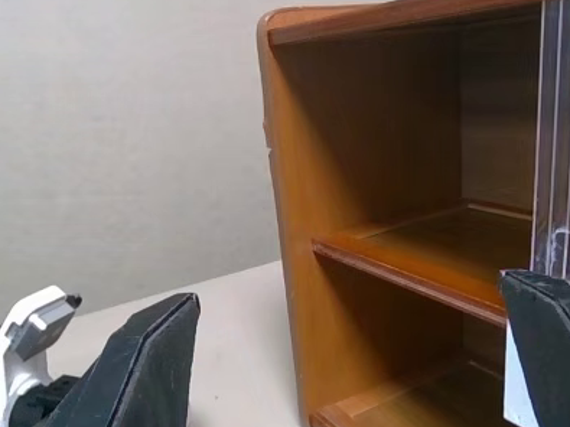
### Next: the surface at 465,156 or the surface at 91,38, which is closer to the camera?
The surface at 465,156

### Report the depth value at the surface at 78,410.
0.070 meters

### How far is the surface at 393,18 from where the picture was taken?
0.254 meters

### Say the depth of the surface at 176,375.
0.091 meters

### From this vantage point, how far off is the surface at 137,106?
0.797 meters

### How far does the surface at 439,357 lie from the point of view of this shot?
0.510 meters

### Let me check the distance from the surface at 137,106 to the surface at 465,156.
0.485 meters

